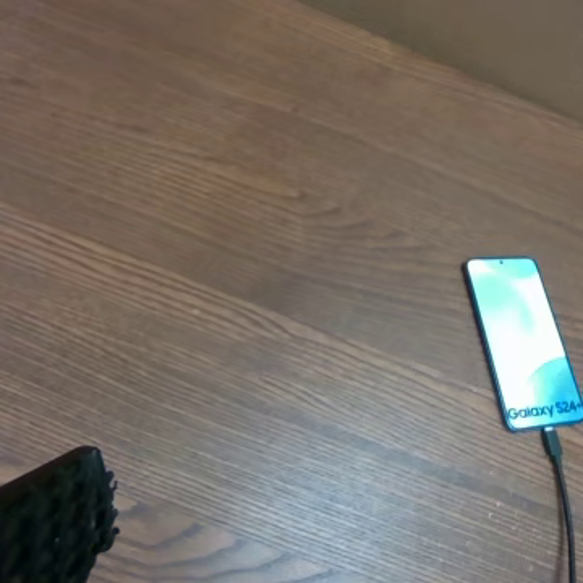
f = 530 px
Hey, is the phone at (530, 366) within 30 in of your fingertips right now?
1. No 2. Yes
2
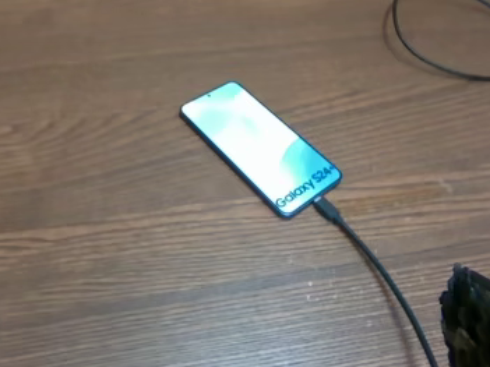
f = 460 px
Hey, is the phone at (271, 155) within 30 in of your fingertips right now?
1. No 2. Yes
2
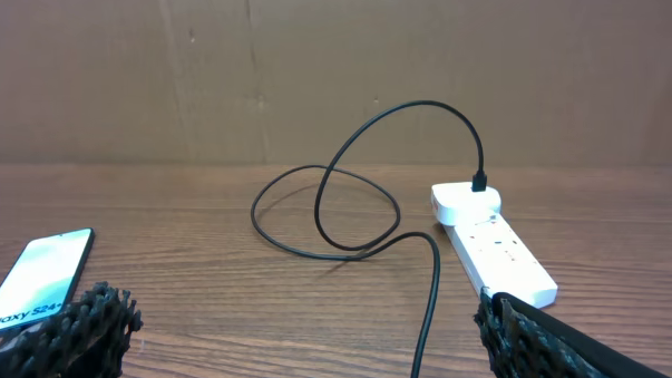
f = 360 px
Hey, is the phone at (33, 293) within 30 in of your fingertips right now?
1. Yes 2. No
1
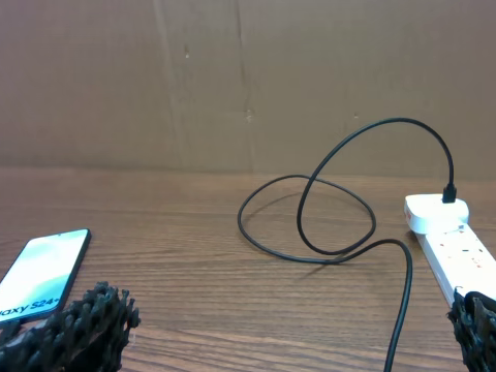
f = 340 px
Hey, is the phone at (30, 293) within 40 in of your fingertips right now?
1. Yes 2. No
1
